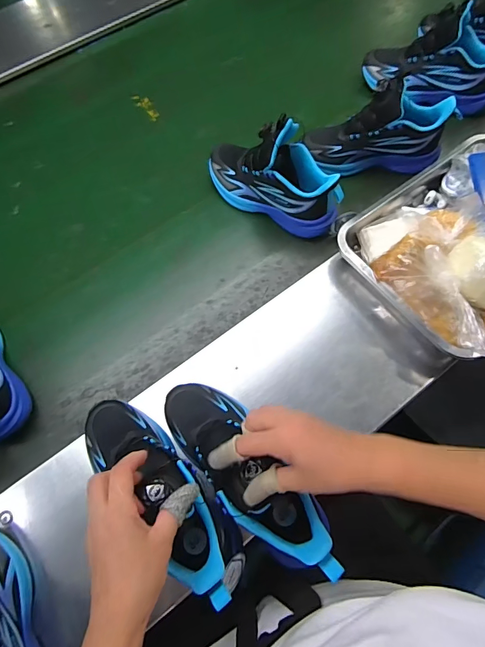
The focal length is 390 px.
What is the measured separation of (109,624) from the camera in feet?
0.904

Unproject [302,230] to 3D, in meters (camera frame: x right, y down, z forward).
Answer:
(0.099, -0.154, 0.646)

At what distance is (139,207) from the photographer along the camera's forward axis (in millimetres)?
719

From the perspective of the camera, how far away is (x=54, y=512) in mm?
494

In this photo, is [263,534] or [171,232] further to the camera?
[171,232]

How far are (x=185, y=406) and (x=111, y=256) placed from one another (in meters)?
0.336

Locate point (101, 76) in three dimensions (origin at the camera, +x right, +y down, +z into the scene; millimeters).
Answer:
(-308, -538, 848)

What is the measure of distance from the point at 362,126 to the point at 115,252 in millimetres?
467

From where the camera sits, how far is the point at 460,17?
0.661 metres

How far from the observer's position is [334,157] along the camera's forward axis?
682 mm

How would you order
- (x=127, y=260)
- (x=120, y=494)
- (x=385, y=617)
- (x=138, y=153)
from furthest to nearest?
(x=138, y=153) > (x=127, y=260) > (x=120, y=494) > (x=385, y=617)

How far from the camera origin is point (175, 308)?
2.038 ft

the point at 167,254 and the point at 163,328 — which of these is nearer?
the point at 163,328

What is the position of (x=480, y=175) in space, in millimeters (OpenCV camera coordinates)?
(350, -218, 579)

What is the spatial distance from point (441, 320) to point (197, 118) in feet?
2.009

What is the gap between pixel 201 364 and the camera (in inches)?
22.04

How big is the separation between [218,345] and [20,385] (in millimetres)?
287

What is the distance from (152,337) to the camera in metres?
0.600

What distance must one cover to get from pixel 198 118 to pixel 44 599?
0.829 metres

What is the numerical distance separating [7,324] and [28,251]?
0.441 feet

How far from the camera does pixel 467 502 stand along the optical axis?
30.8cm

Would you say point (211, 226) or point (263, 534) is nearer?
point (263, 534)

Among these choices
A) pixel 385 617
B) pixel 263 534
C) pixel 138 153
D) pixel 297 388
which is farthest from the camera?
pixel 138 153
